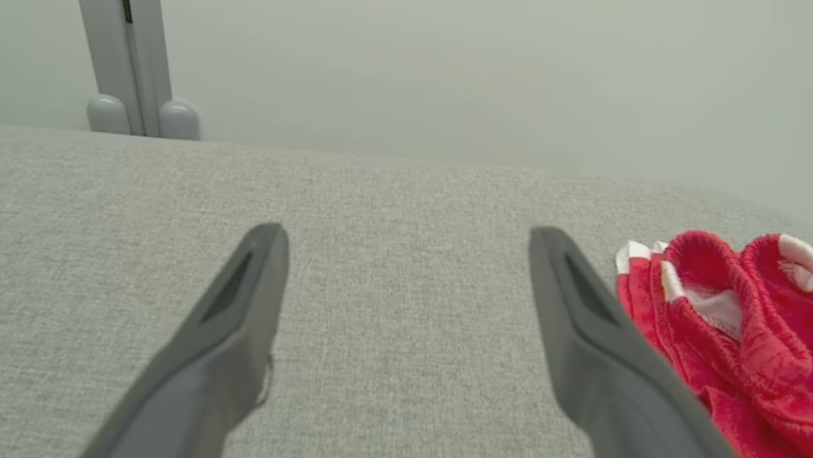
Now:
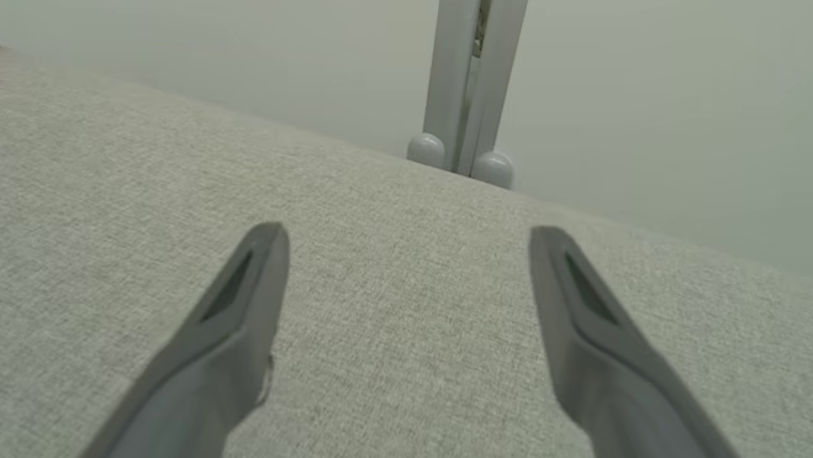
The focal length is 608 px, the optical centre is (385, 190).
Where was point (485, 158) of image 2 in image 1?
[167, 107]
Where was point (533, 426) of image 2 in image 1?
[60, 316]
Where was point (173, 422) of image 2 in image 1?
on the gripper
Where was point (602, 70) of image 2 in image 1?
[241, 9]
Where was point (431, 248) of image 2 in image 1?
[7, 203]
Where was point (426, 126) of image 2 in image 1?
[100, 88]
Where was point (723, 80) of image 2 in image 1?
[339, 2]
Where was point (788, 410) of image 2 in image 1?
hidden
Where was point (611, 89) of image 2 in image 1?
[253, 25]
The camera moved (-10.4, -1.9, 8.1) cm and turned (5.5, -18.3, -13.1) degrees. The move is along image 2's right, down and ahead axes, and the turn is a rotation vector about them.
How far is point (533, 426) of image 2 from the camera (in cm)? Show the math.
In image 1: (60, 316)
Lens distortion: small
Without the rotation = (60, 316) rotated by (-5.5, 18.3, 13.1) degrees = (251, 311)
Disparity in x = 251 - 533 = -282 px
Pixels from centre = 251 - 385 = -134 px
Depth = (focal length * move right - pixels from centre * move ahead) / disparity = (608 * (-10.4) - (-134) * 8.1) / (-282) = (-6323.2 - (-1085.4)) / (-282) = -5237.8 / (-282) = 18.6 cm
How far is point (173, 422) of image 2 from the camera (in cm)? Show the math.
In image 1: it moves with the camera, so can't triangulate
Depth: about 7.0 cm
